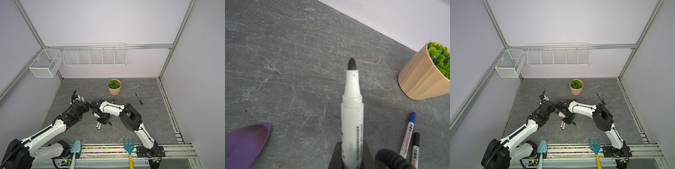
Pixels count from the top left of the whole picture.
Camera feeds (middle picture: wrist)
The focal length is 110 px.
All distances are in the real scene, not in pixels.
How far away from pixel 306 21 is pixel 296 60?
14.7 centimetres

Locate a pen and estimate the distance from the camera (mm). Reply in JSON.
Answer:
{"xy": [352, 108], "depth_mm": 59}

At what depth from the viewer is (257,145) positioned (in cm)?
18.2

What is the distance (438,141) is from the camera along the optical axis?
28.2 centimetres

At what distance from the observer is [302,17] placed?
0.36m

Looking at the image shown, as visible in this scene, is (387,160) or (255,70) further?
(255,70)

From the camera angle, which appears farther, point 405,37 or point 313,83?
point 405,37

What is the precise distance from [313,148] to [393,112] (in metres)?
0.22

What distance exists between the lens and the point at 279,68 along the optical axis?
0.27 metres

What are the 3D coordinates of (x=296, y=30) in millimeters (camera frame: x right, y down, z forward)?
(-114, -145, 331)

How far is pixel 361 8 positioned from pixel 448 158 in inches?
21.36

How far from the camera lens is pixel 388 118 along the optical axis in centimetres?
27.6

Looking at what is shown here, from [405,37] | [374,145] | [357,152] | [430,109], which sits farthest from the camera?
[405,37]

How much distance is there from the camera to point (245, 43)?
0.27 m

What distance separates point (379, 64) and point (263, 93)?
1.068 ft

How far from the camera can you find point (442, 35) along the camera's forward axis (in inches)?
15.99

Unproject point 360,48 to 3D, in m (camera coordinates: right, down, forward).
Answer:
(0.081, -0.114, 0.368)

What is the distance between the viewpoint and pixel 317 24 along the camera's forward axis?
36.5cm
